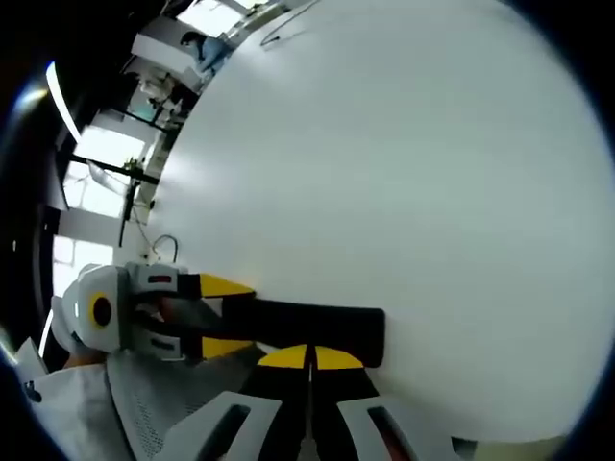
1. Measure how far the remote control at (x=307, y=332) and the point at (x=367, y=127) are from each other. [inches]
6.5
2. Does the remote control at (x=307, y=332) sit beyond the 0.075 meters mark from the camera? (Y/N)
Y.
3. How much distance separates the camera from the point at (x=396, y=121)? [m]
0.128
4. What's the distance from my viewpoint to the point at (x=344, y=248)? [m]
0.140
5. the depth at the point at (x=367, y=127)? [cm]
14.2
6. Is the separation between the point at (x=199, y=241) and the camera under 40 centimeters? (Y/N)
Y.
